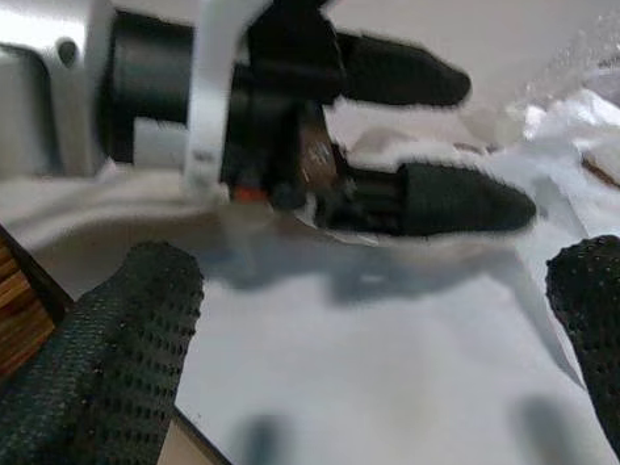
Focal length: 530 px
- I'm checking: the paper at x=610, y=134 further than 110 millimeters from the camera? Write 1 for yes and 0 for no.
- 1
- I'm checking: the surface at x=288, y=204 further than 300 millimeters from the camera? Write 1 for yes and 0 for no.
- 0
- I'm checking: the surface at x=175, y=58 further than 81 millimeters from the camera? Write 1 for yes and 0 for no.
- 1
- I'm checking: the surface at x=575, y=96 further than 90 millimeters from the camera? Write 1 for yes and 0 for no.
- 1
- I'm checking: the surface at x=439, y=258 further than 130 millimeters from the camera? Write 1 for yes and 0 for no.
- 1
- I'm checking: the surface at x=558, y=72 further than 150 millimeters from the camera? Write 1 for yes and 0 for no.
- 1
